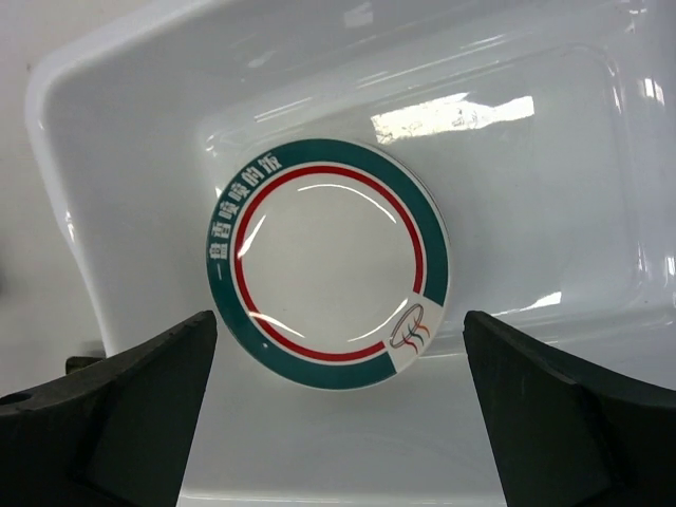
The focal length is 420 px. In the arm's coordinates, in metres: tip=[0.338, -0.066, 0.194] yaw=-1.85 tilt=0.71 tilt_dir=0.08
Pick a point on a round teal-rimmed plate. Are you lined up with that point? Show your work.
Round teal-rimmed plate: at (327, 242)
Going straight down, the gripper lands at: (407, 245)
Offset right in the picture ≈ -0.067 m
Offset up in the picture ≈ -0.002 m
Picture right, in the arm's axes = (cos(yaw), sin(yaw)) = (cos(-1.85), sin(-1.85)) = (-0.276, -0.961)
Picture up, in the arm's axes = (-sin(yaw), cos(yaw)) = (0.961, -0.276)
Move = offset right × picture right + offset up × picture up = -0.067 × (-0.276, -0.961) + (-0.002) × (0.961, -0.276) = (0.017, 0.065) m
Goal = tip + move = (0.338, -0.066) + (0.017, 0.065) = (0.355, -0.001) m
Distance to move = √(0.017² + 0.065²) = 0.067 m
Lined up (within 0.02 m)? 0.067 ≥ 0.02, so no
